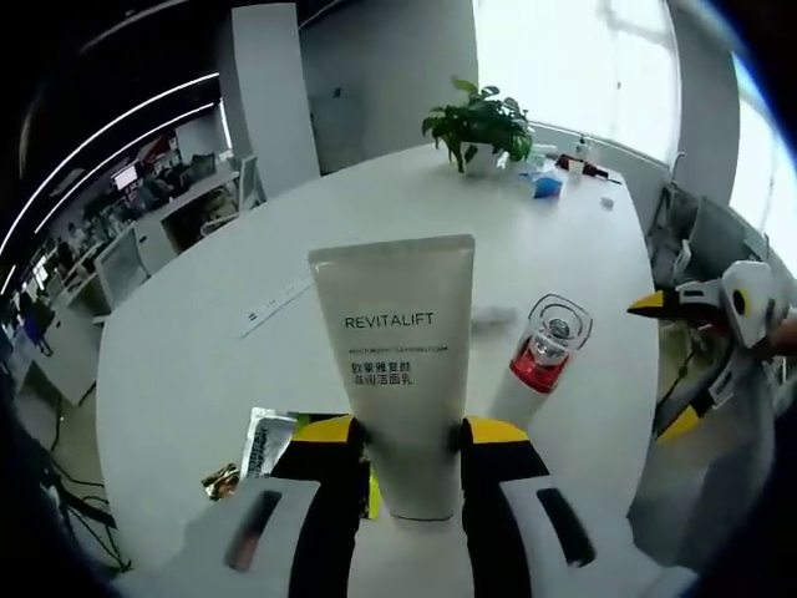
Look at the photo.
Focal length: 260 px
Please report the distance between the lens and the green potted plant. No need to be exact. 27 in
